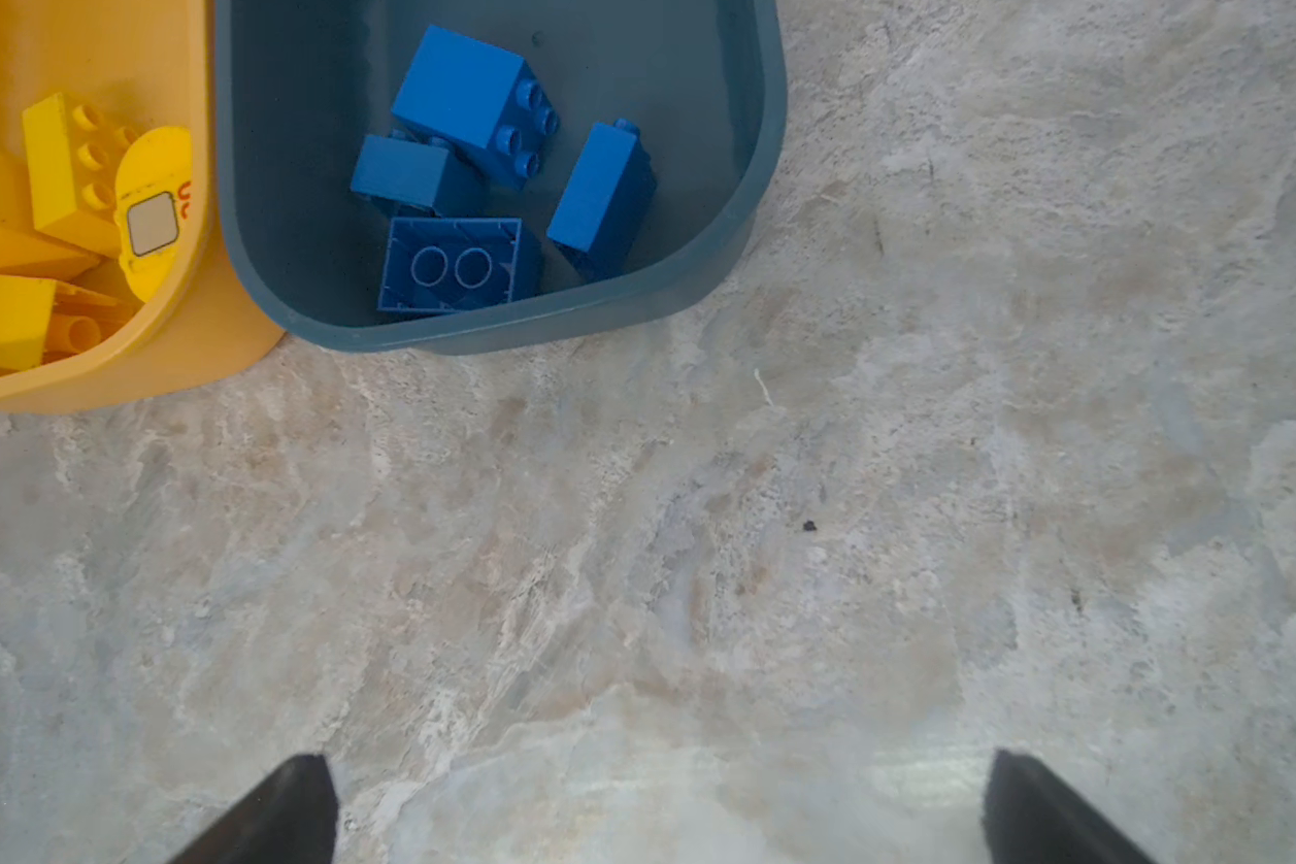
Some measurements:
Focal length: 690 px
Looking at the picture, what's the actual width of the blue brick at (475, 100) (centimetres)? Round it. 3 cm
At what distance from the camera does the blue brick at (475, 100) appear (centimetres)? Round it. 23 cm
